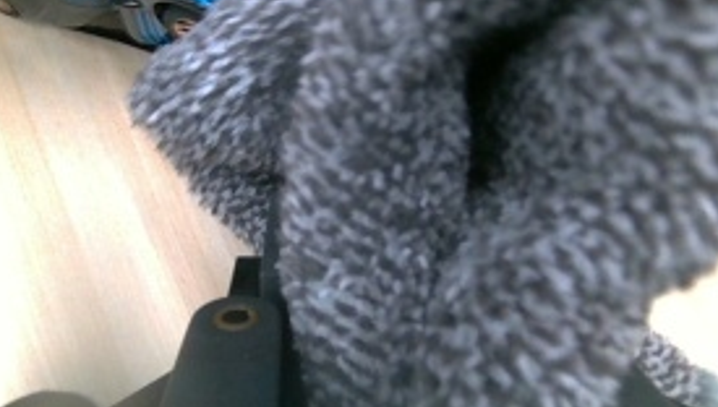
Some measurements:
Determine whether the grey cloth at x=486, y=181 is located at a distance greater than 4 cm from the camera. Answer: yes
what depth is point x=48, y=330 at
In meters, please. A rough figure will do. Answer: Roughly 0.14 m.
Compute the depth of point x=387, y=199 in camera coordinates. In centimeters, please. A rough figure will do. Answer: Approximately 7 cm.
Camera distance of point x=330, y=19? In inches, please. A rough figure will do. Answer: Close to 3 in.
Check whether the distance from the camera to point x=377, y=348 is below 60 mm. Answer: no
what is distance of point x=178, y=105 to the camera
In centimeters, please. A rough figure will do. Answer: Roughly 8 cm from the viewpoint.
